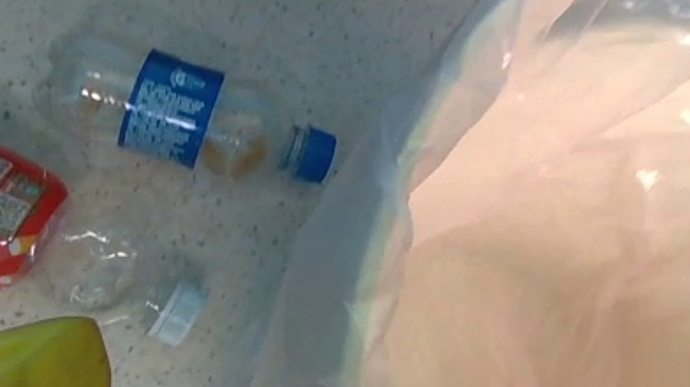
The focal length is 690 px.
If image x increased to the left instead, would the x of the draped bag liner minus the x of the blue-labelled bottle at (161, 106) be negative or positive?

Negative

If this photo were printed on thin paper and held up to a light, would the blue-labelled bottle at (161, 106) look to the left or right of the draped bag liner when seen from the front?

Left

If a horizontal line swept up the image from its bottom edge, which would it touch first, the blue-labelled bottle at (161, 106) or the draped bag liner?

The draped bag liner

If the image is read out row by row starting from the top, is the blue-labelled bottle at (161, 106) reached before the draped bag liner?

Yes

